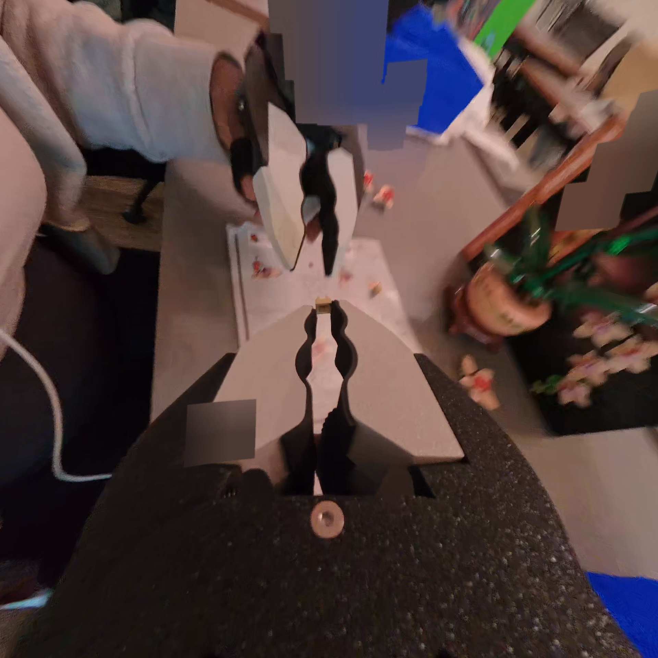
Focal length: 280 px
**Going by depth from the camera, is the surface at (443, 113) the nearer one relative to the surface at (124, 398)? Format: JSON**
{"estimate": false}

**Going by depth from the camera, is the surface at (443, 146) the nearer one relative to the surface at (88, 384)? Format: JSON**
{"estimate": false}

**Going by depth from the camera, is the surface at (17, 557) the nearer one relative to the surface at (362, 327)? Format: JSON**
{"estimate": false}

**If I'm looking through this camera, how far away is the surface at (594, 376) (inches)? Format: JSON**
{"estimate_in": 10.4}

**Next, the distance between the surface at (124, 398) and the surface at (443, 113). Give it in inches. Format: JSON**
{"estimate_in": 26.4}

